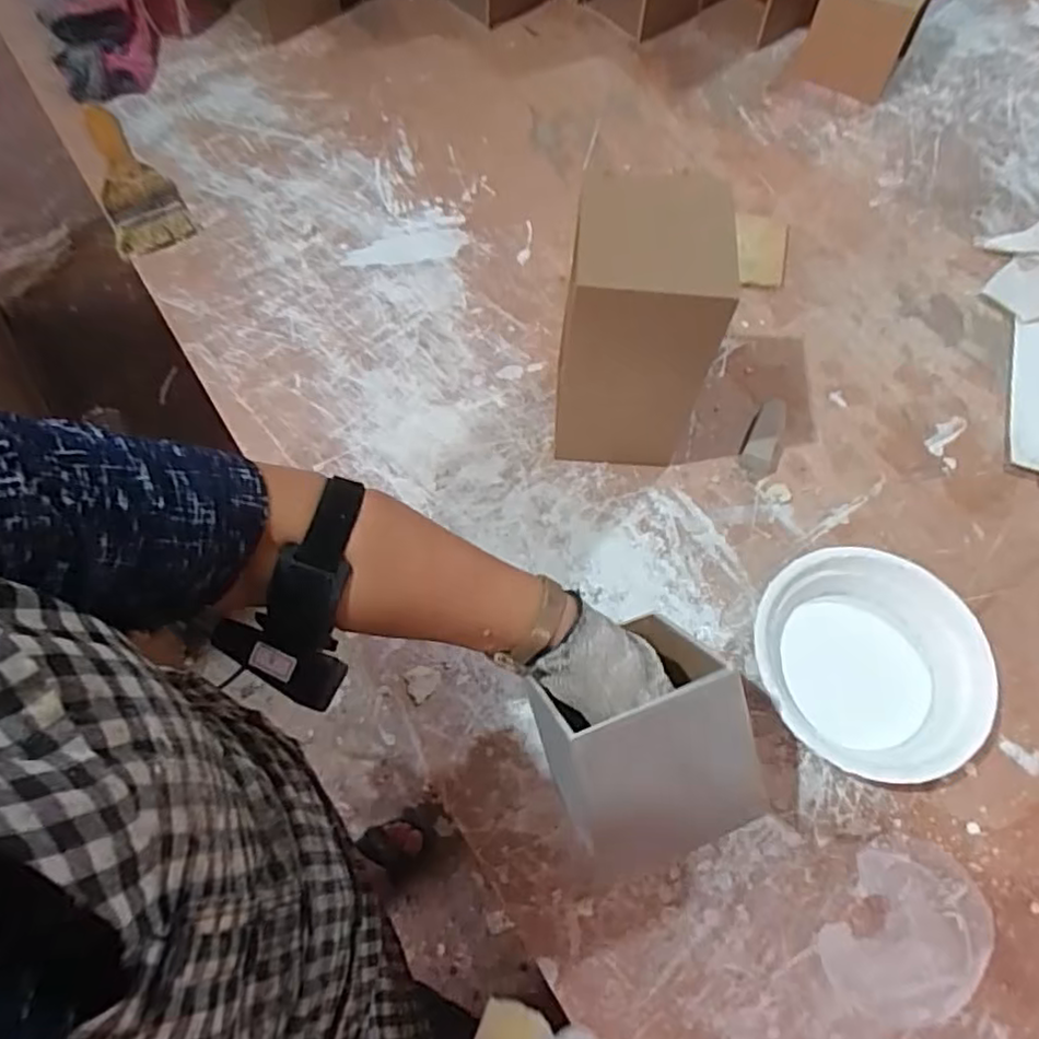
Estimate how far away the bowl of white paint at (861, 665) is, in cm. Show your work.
Edge pixels: (757, 665), (995, 665)
Actual size across the line of sight ≈ 18.5 cm
Size in the image = 995 - 757 = 238 px
Focal length ≈ 710 px
Depth = focal length * actual size / size in the image = 710 * 18.5 / 238 = 55.2 cm
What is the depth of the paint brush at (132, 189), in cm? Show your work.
Edge pixels: (92, 104), (154, 252)
Actual size across the line of sight ≈ 18.4 cm
Size in the image = sqrt((154 - 92)^2 + (252 - 104)^2) = 160 px
Depth = focal length * actual size / size in the image = 710 * 18.4 / 160 = 81.6 cm
